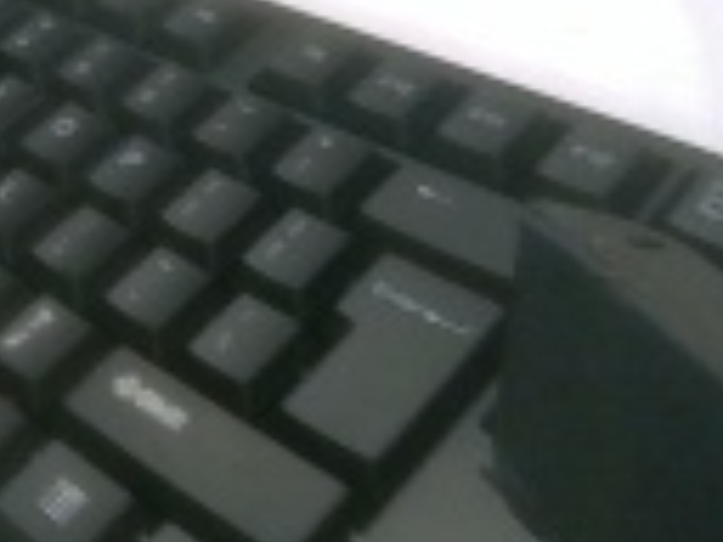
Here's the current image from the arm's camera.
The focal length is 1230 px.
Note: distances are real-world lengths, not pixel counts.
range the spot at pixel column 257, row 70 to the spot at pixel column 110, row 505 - 3.9 inches
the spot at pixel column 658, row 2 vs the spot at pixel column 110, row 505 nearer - The spot at pixel column 110, row 505
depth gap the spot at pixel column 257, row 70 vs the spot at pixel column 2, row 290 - 1.5 inches
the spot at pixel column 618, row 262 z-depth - 3.7 inches
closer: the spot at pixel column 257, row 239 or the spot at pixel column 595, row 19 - The spot at pixel column 257, row 239
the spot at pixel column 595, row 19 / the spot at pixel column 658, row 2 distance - 0.5 inches
